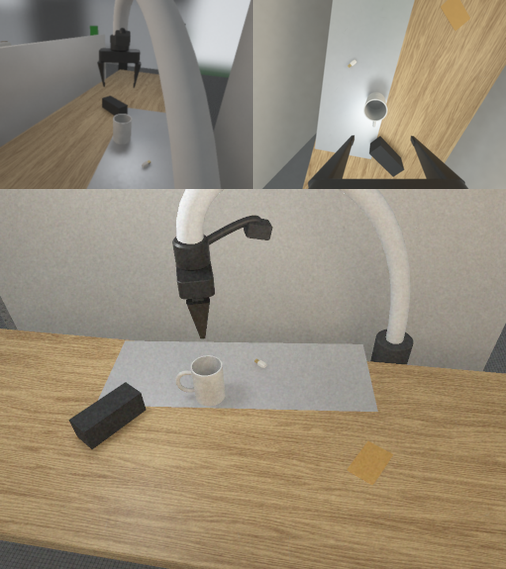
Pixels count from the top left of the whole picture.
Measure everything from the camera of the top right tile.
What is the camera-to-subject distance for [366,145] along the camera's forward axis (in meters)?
0.41

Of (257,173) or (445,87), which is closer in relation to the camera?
(445,87)

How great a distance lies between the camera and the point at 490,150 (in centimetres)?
42.7

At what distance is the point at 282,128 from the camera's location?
70.9 centimetres

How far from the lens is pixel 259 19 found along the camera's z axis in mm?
384

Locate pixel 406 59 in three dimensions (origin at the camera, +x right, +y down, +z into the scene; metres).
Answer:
(0.087, -0.116, 0.340)

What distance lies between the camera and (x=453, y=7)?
308mm

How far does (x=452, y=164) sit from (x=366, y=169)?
0.46 m

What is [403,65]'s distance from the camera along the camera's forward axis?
1.131 ft

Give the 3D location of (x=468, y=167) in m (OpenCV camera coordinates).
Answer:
(0.413, 0.338, 0.482)

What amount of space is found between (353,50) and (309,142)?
160.8 centimetres

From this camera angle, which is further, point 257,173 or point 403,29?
point 257,173

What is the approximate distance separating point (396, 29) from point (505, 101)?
543 millimetres

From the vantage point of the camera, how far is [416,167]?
1.455ft

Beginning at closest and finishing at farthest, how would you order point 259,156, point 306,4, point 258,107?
point 258,107
point 306,4
point 259,156

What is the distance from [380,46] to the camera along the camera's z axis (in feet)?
1.08

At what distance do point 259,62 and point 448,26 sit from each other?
2.382 ft
